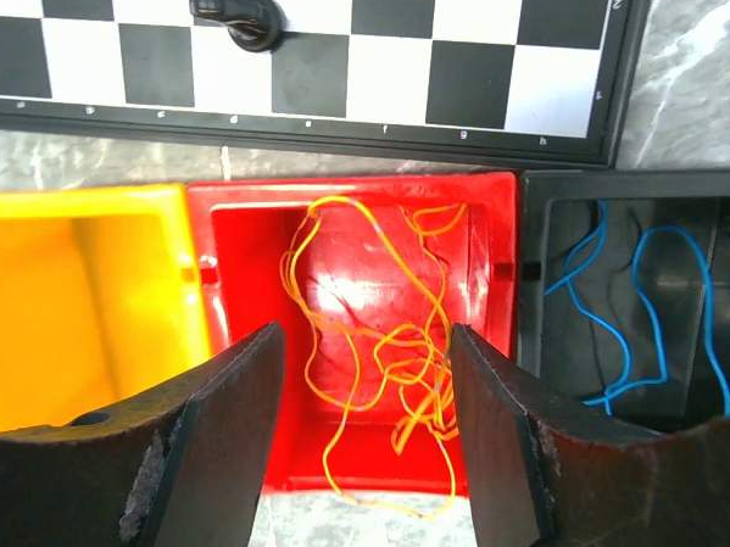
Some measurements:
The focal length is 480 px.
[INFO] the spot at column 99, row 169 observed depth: 0.26 m
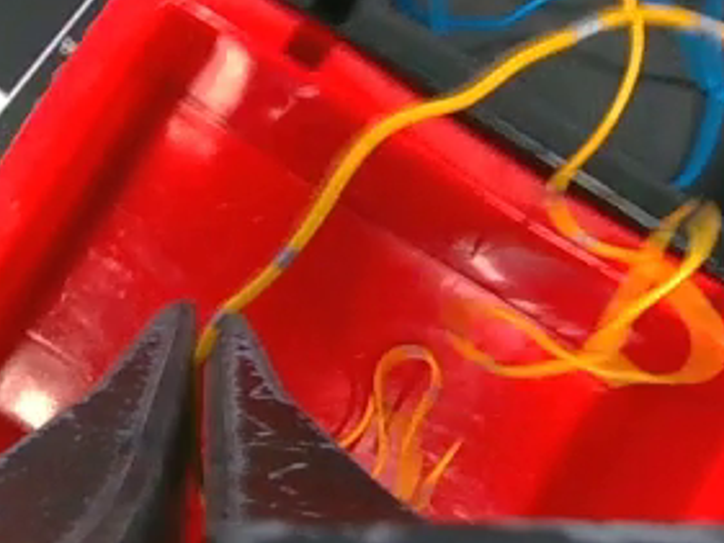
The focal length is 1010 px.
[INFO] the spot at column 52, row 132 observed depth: 0.17 m
